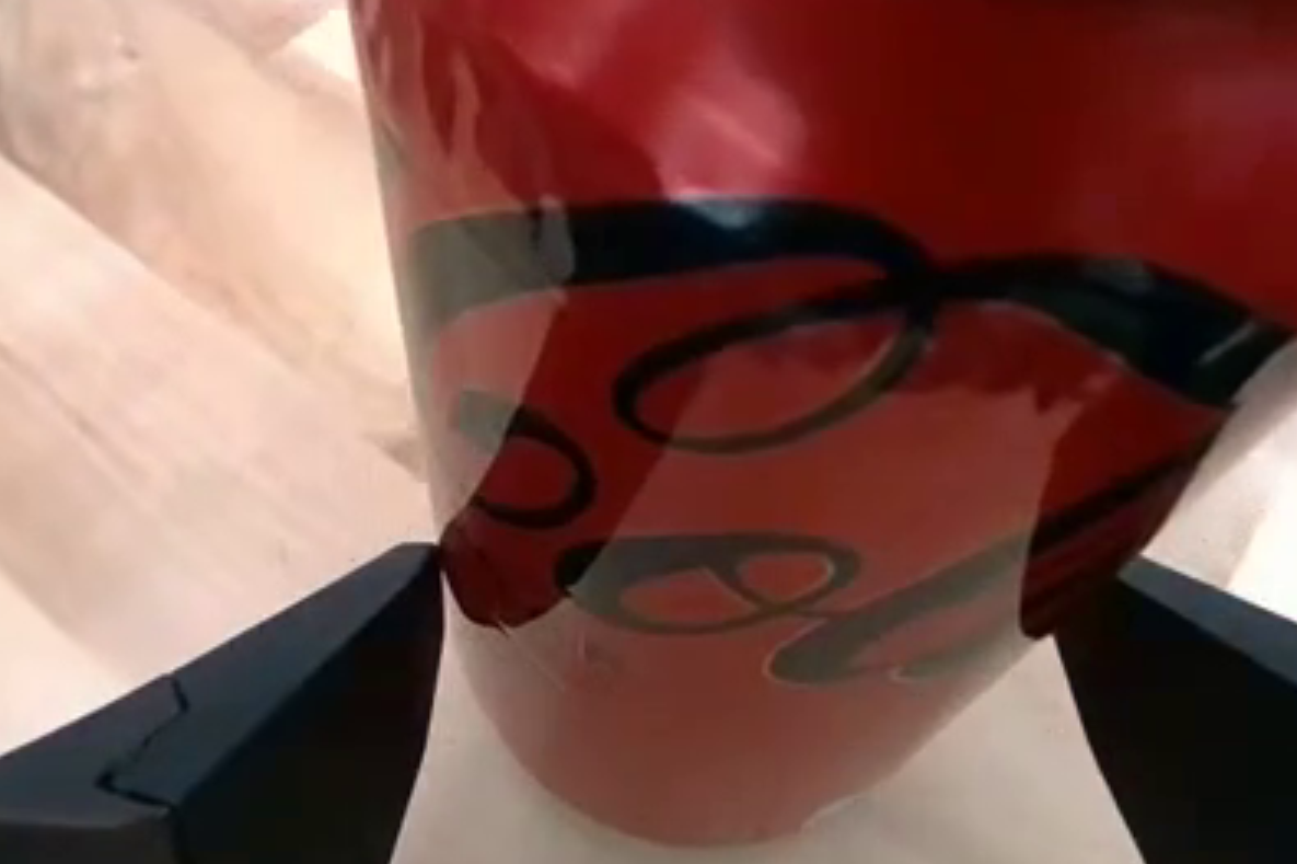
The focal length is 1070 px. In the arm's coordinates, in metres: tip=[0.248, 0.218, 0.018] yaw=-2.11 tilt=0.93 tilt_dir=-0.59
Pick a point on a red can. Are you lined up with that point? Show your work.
Red can: pixel (937, 294)
Going straight down, the gripper lands at: (761, 578)
Gap right in the image ~ -0.001 m
Gap up in the image ~ -0.011 m, after correcting for the viewing angle (in raw pixels, the point is above the landing spot)
Image right, in the arm's axes = (cos(yaw), sin(yaw)) = (cos(-2.11), sin(-2.11)) = (-0.513, -0.858)
Image up, in the arm's axes = (-sin(yaw), cos(yaw)) = (0.858, -0.513)
Move = gap right * image right + gap up * image up = -0.001 * (-0.513, -0.858) + (-0.011) * (0.858, -0.513) = (-0.009, 0.007) m
Target = tip + move = (0.248, 0.218) + (-0.009, 0.007) = (0.239, 0.225) m
Distance to move = sqrt((-0.009)**2 + 0.007**2) = 0.011 m
Lined up (within 0.02 m)? 0.011 < 0.02, so yes
